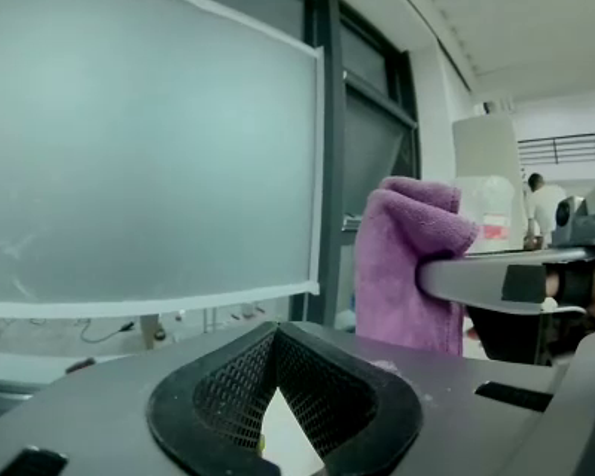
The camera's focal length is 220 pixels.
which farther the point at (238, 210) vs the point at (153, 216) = point at (238, 210)
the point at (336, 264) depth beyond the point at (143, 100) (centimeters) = 46.6
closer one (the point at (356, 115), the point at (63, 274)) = point at (63, 274)
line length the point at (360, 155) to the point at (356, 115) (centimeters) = 23.2
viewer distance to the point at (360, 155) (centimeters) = 121.2
